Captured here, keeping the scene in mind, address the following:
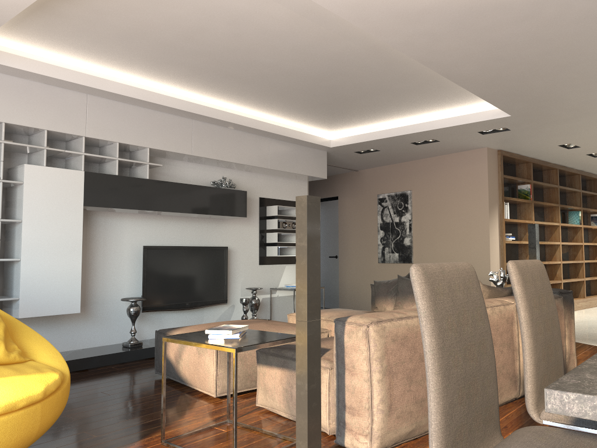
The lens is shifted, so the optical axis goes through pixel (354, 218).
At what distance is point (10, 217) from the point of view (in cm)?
443

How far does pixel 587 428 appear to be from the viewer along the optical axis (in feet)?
5.58

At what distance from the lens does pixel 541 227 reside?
876 centimetres

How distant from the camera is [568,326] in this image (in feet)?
13.3

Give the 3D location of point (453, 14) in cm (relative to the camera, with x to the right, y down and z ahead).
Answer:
(62, -129, 324)

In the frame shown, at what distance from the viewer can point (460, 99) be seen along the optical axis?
564 centimetres

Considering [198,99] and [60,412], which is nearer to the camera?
[60,412]

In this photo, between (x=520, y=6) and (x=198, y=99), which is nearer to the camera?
(x=520, y=6)

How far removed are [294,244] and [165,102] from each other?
288 centimetres

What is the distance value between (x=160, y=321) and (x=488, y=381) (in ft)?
16.0

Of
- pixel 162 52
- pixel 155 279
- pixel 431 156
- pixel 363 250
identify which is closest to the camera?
pixel 162 52

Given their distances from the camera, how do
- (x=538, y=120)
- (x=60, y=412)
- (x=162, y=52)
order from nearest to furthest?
(x=60, y=412) < (x=162, y=52) < (x=538, y=120)

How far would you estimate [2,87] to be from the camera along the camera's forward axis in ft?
13.8

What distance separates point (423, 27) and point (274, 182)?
4092 mm

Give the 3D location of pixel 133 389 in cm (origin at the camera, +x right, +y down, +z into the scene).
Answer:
(-166, 128, 384)

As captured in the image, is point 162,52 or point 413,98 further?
point 413,98

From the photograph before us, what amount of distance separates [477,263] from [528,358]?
5.57 metres

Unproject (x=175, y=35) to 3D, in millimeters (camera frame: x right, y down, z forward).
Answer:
(-1376, -1411, 3945)

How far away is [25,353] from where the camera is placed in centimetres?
296

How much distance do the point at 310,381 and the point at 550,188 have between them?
7.43 m

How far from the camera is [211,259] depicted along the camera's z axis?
6.05 meters

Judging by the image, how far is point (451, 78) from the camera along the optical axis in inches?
174

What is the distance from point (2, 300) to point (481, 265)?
557cm
